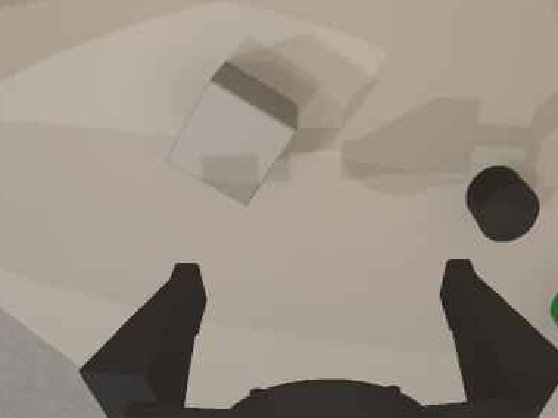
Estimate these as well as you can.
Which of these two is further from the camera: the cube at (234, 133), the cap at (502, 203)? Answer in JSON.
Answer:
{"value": "cap"}
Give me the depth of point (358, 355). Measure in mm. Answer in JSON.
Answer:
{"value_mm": 301}
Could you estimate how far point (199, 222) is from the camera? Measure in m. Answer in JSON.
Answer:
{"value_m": 0.252}
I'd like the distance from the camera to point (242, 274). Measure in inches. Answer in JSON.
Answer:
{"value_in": 10.6}
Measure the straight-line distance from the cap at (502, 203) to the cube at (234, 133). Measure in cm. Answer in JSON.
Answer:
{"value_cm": 13.9}
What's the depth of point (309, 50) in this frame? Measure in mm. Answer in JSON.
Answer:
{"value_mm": 203}
